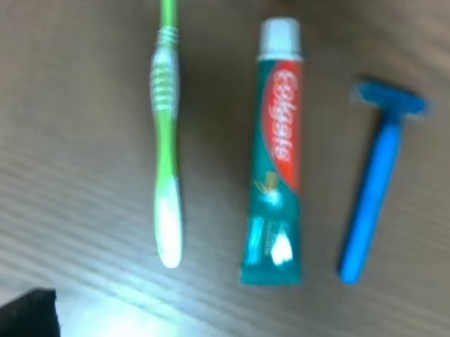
Query: Looking at this picture, how long is the toothpaste tube at 273,245? (in meters) Roughly is fine.
Result: About 0.15 meters
Query: Can you tell how far the toothpaste tube at 273,245 is from the camera? (in meters) Roughly is fine.
Result: About 0.24 meters
